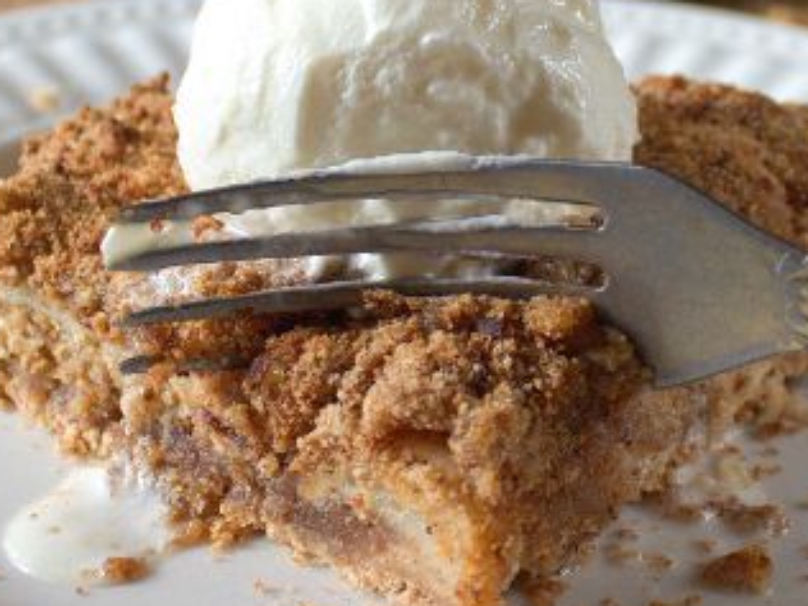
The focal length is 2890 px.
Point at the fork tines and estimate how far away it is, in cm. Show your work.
Pixel: (361, 182)
Endpoints: (106, 254), (607, 208)
Size in the image = √((607 − 106)² + (254 − 208)²) = 503 px
Real size ≈ 5.1 cm
Depth = focal length × real size ÷ size in the image = 2890 × 5.1 ÷ 503 = 29.3 cm
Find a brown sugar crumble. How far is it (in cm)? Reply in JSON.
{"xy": [387, 377], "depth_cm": 29.4}
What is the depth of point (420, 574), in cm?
29.4
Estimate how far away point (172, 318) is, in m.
0.303
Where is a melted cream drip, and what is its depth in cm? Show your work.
Pixel: (85, 528)
Endpoints: (3, 548), (162, 507)
Size in the image = √((162 − 3)² + (548 − 507)²) = 164 px
Real size ≈ 1.8 cm
Depth = focal length × real size ÷ size in the image = 2890 × 1.8 ÷ 164 = 31.7 cm
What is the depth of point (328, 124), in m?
0.306
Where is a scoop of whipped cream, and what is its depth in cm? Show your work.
Pixel: (400, 49)
Endpoints: (185, 75), (599, 29)
Size in the image = √((599 − 185)² + (75 − 29)²) = 417 px
Real size ≈ 4.5 cm
Depth = focal length × real size ÷ size in the image = 2890 × 4.5 ÷ 417 = 31.2 cm
